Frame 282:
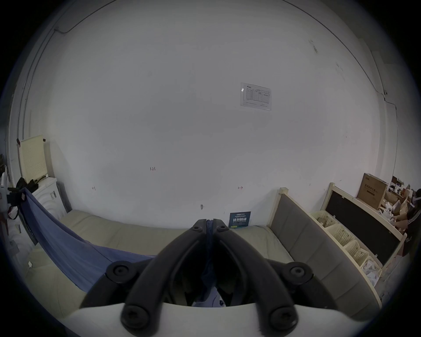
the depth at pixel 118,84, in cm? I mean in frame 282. The range from the camera to pixel 118,84 is 58.8cm.
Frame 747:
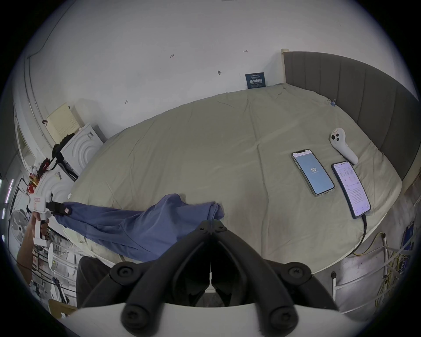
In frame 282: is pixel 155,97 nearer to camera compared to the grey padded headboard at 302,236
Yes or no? no
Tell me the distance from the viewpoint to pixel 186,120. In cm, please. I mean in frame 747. The distance from the camera to pixel 186,120 is 66.5cm.
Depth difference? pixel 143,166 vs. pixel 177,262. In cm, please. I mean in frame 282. Pixel 143,166 is farther from the camera than pixel 177,262 by 72.5cm.
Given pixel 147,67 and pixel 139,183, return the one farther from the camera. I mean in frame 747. Of the two, pixel 147,67 and pixel 139,183, the farther is pixel 147,67.
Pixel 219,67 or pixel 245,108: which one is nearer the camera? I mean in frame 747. Of pixel 219,67 and pixel 245,108, the one in front from the camera's view is pixel 245,108.
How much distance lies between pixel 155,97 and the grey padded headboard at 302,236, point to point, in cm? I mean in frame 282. Pixel 155,97 and the grey padded headboard at 302,236 sit about 123.2cm from each other.
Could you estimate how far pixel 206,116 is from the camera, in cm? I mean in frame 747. The distance between the lens and pixel 206,116 is 62.1cm.
